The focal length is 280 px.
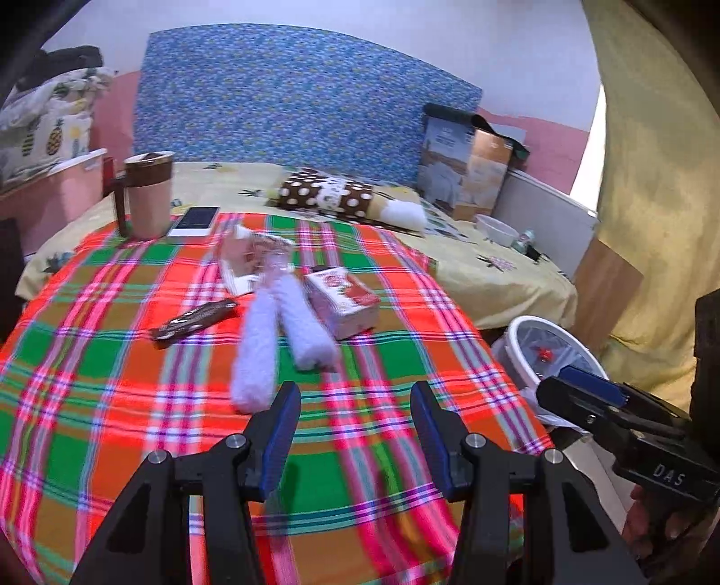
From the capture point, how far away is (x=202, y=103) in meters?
0.887

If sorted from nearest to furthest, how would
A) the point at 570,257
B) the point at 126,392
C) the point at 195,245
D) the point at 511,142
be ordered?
the point at 126,392 < the point at 195,245 < the point at 570,257 < the point at 511,142

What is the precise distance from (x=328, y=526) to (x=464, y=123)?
4.623 feet

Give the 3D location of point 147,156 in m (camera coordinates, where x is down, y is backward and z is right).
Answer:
(-0.243, -0.278, -0.319)

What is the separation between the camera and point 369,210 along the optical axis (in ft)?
2.606

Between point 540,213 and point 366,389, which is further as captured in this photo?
point 540,213

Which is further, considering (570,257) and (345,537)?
(570,257)

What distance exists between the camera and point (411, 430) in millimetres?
202

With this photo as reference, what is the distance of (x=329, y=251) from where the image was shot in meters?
0.407

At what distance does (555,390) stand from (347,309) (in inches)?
7.42

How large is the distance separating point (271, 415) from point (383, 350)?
0.628ft

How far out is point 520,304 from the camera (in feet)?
2.739

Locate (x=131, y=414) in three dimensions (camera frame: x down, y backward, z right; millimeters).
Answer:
(72, -144, -166)

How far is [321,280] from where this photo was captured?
28.5cm

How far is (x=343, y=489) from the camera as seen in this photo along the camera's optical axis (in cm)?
15.2

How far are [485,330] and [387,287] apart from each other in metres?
0.623

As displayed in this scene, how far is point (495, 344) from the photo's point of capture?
16.52 inches

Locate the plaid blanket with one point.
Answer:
[112, 359]
